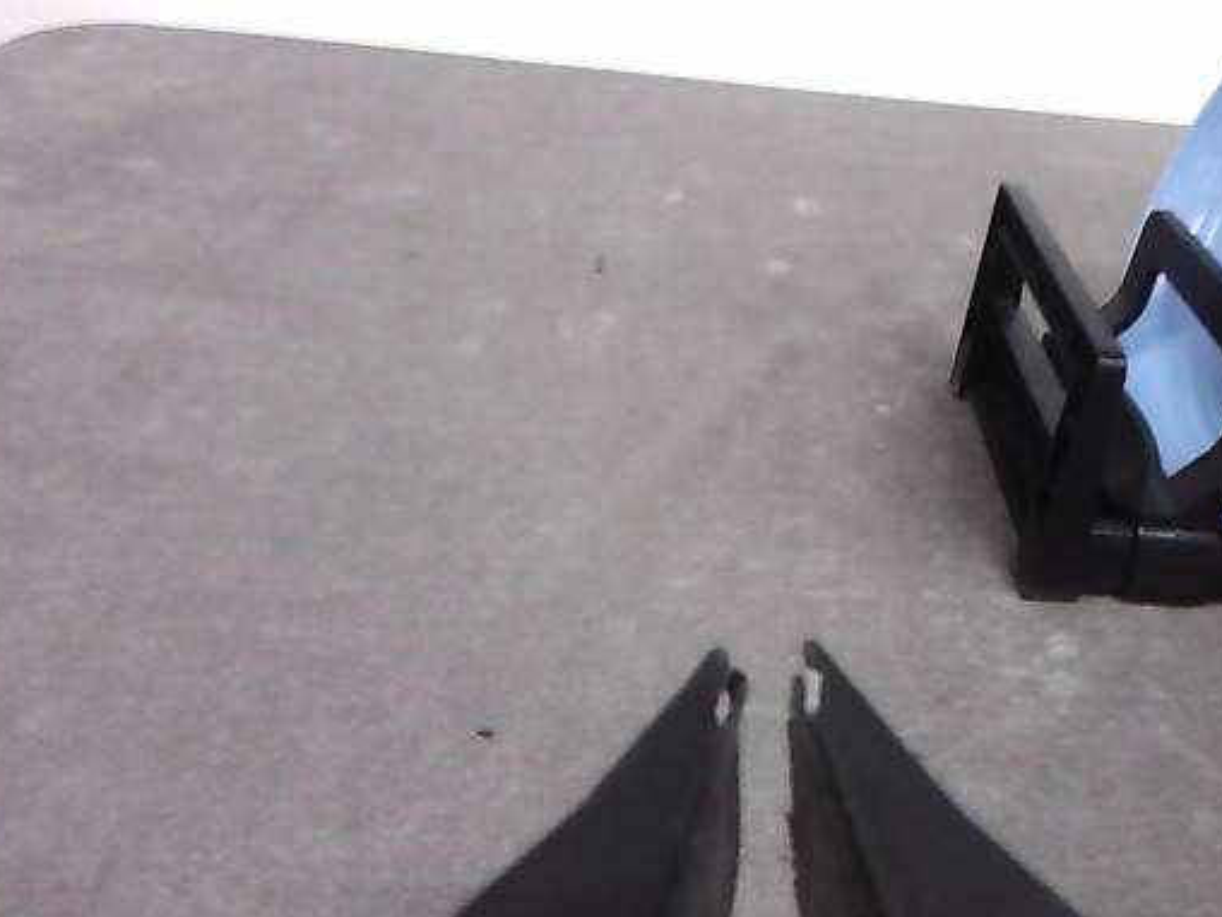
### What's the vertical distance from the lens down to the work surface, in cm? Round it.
Approximately 20 cm

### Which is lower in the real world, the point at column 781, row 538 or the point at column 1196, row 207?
The point at column 781, row 538

